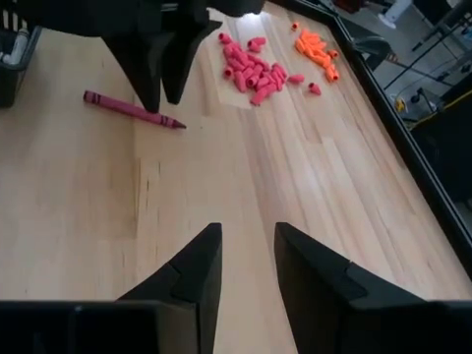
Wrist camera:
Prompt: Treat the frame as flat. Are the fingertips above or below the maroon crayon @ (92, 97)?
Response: below

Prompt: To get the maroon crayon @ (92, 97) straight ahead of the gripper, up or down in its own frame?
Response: up

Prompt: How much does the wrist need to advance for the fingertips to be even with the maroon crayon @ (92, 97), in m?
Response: around 0.184 m

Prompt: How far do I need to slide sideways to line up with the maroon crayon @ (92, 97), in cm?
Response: 12.2 cm left

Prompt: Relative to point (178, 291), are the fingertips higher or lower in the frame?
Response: higher

